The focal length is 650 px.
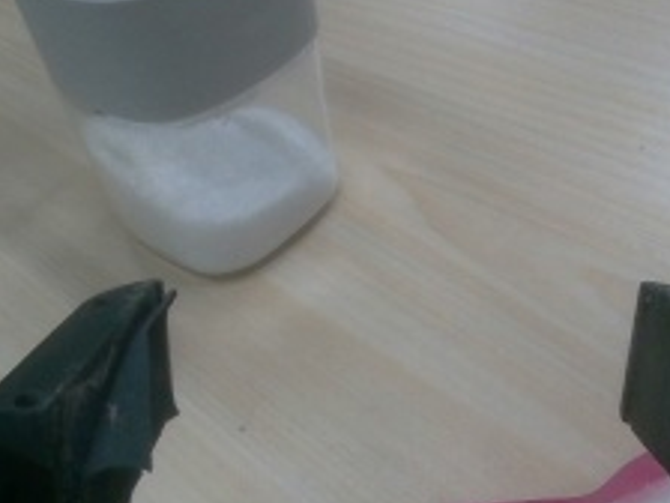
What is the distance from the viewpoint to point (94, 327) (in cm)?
8.1

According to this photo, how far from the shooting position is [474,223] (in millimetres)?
233

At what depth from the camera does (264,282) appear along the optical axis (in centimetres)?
22.5

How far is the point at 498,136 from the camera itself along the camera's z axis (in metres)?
0.265

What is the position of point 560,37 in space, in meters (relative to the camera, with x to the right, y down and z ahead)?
(0.107, -0.102, 0.311)

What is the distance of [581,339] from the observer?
0.195 m

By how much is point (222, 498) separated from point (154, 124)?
0.338 ft

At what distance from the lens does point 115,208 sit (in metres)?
0.242

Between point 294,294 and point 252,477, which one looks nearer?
point 252,477

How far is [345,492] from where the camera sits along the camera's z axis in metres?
0.171

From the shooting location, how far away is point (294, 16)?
18.6 centimetres

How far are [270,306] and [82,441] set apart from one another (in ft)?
0.489

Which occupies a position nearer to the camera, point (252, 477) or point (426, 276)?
point (252, 477)

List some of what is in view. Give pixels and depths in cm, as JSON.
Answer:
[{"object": "container", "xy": [192, 94], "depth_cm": 17.4}]

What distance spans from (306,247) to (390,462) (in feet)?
0.286

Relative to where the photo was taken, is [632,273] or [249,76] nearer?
[249,76]

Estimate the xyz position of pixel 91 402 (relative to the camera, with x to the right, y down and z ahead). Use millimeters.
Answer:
(-27, 16, 70)

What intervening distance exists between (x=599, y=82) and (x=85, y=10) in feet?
0.709
